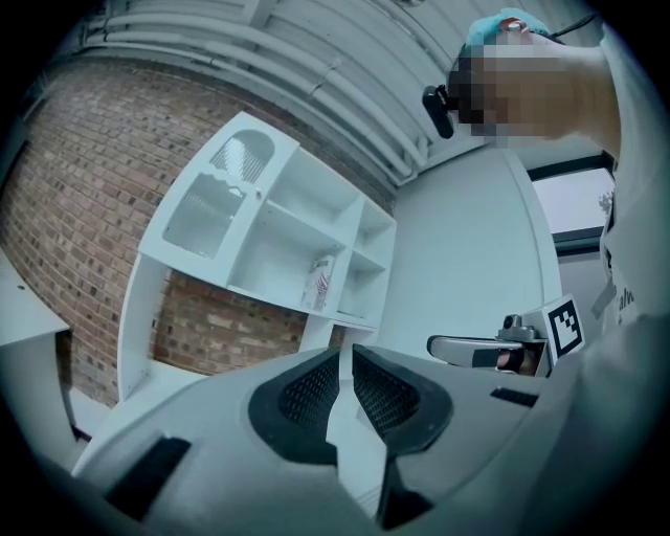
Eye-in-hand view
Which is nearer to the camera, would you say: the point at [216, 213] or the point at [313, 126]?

the point at [216, 213]

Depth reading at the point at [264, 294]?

692 mm

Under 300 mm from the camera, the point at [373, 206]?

no

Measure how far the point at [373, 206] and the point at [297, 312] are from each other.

716 mm

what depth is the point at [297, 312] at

842 mm

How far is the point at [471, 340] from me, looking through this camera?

122 mm

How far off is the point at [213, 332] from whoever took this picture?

588 mm

